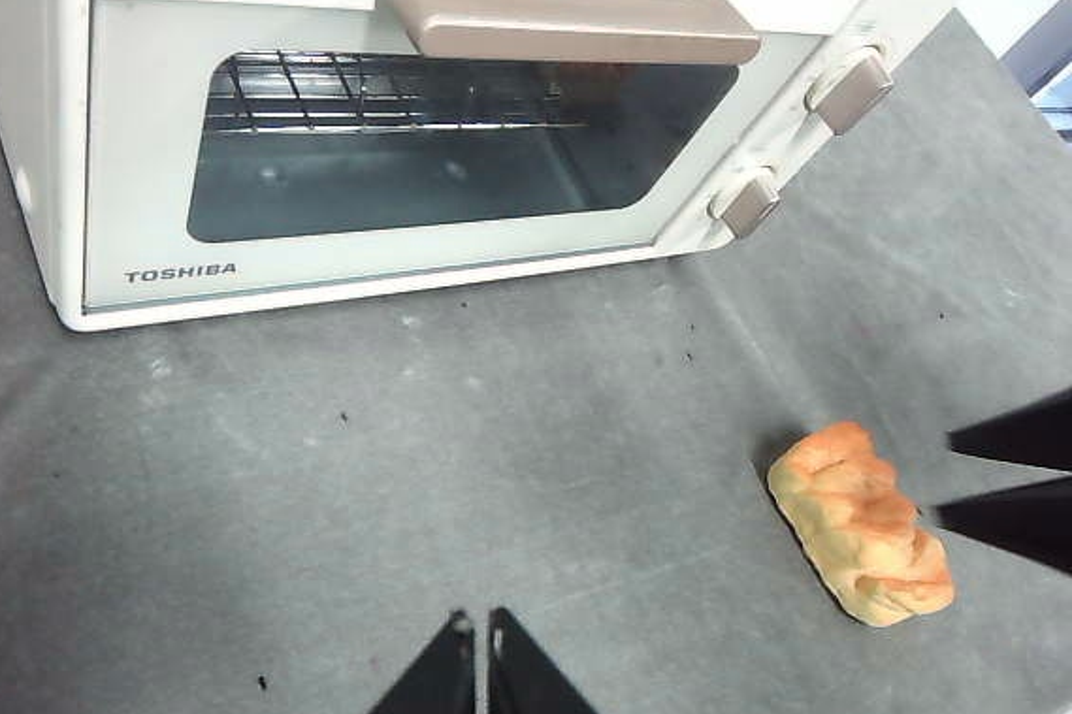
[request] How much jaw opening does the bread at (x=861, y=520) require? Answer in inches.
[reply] Somewhere near 2.3 in.
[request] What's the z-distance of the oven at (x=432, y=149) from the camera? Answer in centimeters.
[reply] 45.9 cm or so.
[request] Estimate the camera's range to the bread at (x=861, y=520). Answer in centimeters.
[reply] 43.3 cm from the camera.
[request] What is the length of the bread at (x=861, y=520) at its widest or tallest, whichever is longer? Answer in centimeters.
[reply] Maybe 10.2 cm.
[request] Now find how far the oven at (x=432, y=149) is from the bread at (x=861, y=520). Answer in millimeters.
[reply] Straight line: 294 mm.
